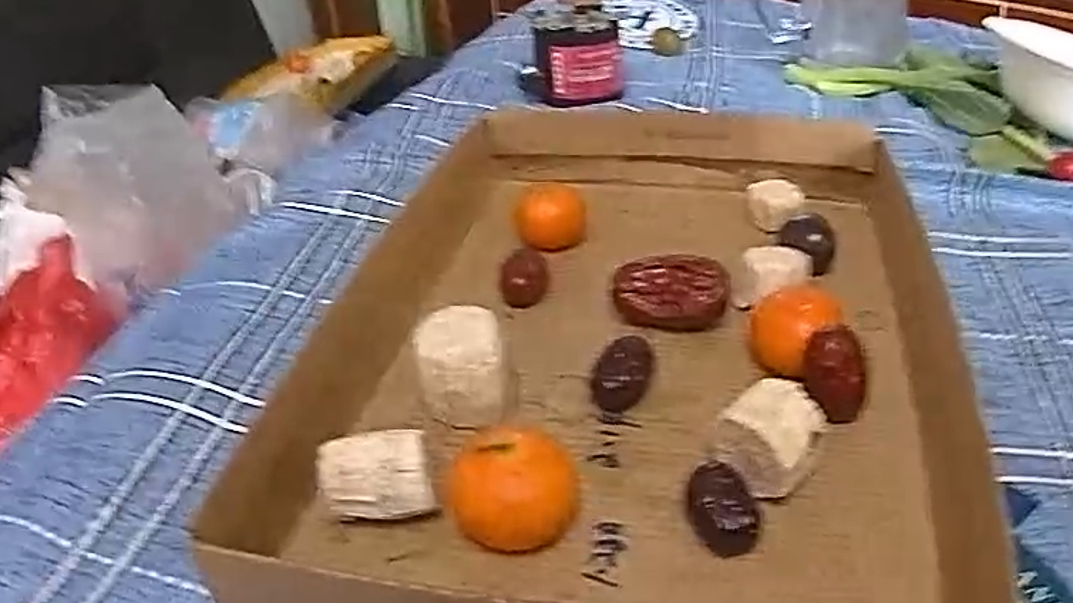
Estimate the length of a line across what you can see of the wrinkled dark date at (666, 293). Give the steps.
Real span ~ 4.4 cm
Edges: (611, 293), (729, 293)
Span in pixels = 729 - 611 = 118 px
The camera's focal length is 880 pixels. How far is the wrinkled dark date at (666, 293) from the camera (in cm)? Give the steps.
Depth = focal length * real span / span in pixels = 880 * 4.4 / 118 = 32.8 cm
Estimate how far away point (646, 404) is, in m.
0.28
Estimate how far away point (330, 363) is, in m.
0.29
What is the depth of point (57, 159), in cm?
75.1
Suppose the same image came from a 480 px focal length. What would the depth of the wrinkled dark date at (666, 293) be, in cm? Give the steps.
Depth = focal length * real span / span in pixels = 480 * 4.4 / 118 = 17.9 cm
